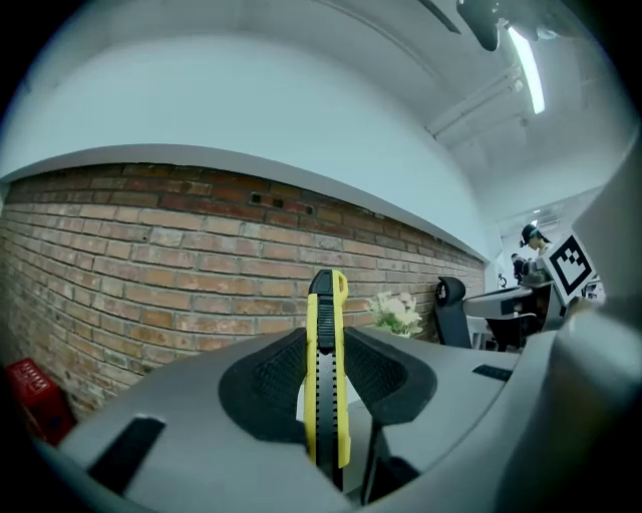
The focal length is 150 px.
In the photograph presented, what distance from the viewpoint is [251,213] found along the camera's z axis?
0.449 m

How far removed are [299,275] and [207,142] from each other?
1.544 feet

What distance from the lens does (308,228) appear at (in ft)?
1.730

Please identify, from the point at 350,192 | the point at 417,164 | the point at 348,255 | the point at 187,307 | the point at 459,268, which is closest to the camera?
the point at 187,307

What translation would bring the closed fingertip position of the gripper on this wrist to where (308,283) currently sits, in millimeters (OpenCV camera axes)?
(-50, 35, 385)

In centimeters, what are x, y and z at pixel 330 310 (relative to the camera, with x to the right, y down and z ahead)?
(0.7, 4.0, 10.8)

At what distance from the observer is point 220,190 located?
0.413 m

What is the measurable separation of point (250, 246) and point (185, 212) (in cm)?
23.4

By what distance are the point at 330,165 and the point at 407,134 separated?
0.902 m

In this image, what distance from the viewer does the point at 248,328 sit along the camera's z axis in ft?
1.282

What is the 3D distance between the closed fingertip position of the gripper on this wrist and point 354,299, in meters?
0.480

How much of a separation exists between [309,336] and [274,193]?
1.648 ft

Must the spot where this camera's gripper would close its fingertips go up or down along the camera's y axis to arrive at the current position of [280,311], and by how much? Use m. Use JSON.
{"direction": "down", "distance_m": 0.114}

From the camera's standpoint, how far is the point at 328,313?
107mm

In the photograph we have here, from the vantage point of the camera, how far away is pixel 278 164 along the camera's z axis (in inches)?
14.93

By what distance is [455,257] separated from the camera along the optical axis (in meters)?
1.107

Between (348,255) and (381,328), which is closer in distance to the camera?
(381,328)

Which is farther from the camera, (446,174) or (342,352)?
(446,174)

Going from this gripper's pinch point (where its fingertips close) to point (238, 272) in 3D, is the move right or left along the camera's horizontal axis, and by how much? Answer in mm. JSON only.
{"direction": "left", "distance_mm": 248}

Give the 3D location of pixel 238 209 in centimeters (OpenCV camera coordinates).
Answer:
(-26.1, -14.7, 43.2)

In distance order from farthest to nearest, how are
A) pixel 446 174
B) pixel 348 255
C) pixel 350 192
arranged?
pixel 446 174
pixel 348 255
pixel 350 192

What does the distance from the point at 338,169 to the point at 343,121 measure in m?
0.309

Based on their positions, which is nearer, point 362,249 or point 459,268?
point 362,249

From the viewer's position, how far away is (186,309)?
1.064 feet

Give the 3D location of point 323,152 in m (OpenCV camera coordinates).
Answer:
(0.008, -0.338, 0.437)

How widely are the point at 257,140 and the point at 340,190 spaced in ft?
1.003

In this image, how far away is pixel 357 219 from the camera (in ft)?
2.080
